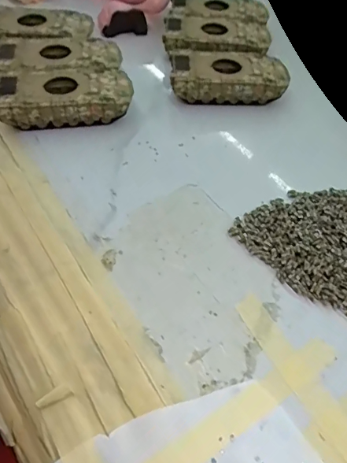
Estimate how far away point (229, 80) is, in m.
0.358
